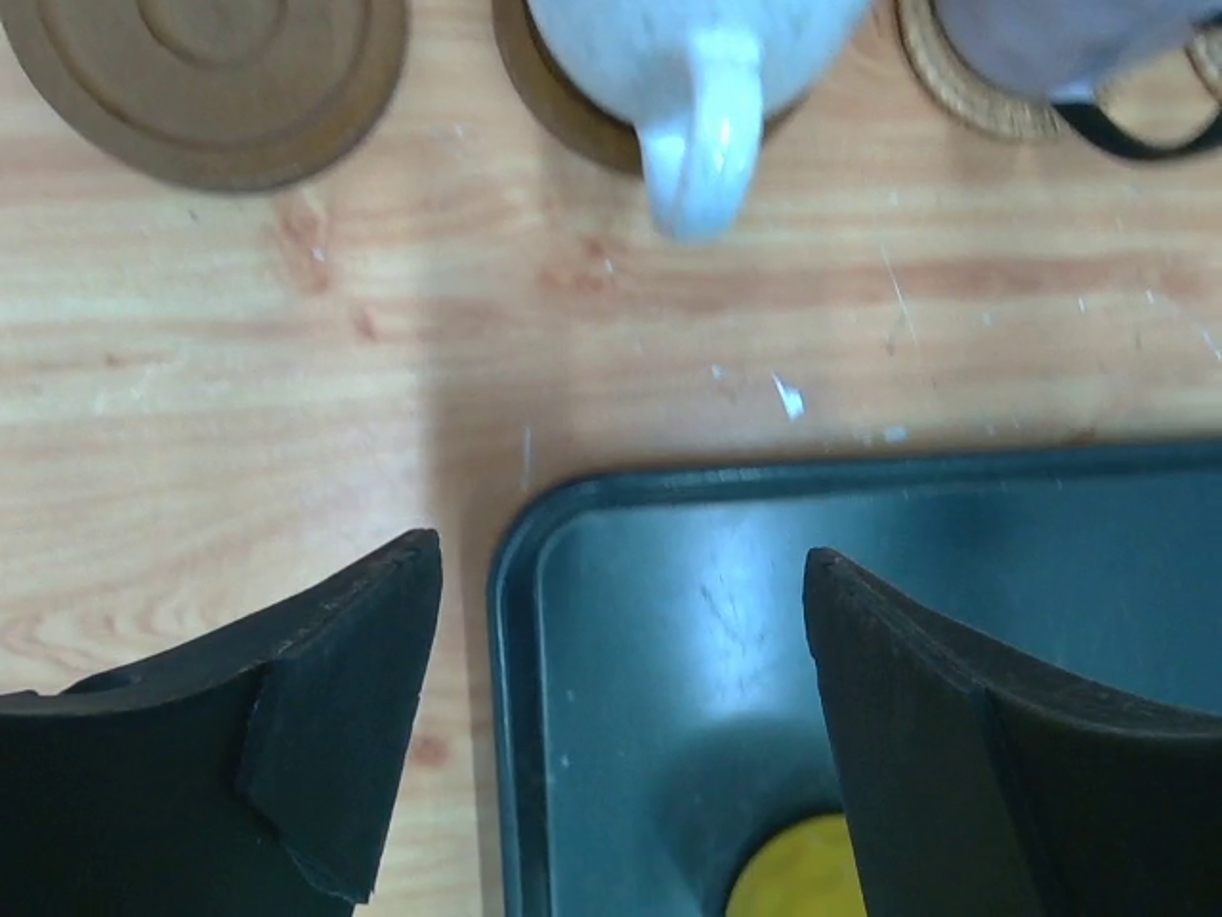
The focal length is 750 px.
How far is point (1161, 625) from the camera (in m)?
0.293
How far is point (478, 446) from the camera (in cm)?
24.6
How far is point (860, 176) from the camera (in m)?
0.259
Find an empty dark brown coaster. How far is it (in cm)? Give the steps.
Pixel: (210, 77)
Endpoints: (42, 96), (390, 96)
Span in pixels = 390 - 42 = 348 px
Actual span ≈ 9.5 cm
Depth = focal length * actual span / span in pixels = 750 * 9.5 / 348 = 20.5 cm
